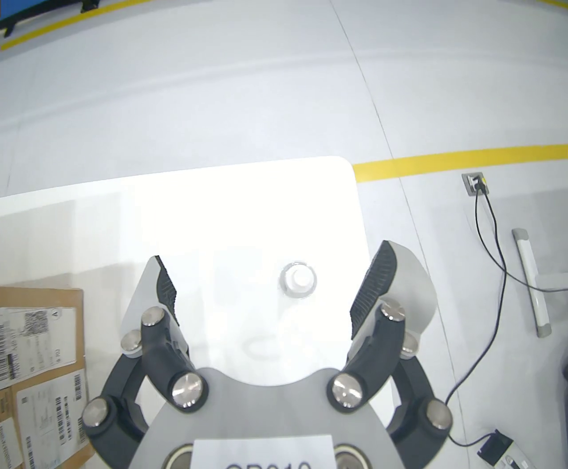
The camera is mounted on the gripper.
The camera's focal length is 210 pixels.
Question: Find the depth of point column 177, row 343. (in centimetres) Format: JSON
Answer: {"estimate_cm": 7.3}

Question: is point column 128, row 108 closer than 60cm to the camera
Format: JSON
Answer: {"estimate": false}

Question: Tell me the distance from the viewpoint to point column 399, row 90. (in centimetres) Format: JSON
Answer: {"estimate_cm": 110.5}

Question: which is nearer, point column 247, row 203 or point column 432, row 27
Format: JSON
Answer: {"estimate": "point column 247, row 203"}

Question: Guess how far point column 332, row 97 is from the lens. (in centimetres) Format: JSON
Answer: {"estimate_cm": 109.5}

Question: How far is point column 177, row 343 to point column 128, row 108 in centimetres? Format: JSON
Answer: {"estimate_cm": 146.0}

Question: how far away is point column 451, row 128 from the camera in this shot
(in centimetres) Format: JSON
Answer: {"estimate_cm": 106.1}

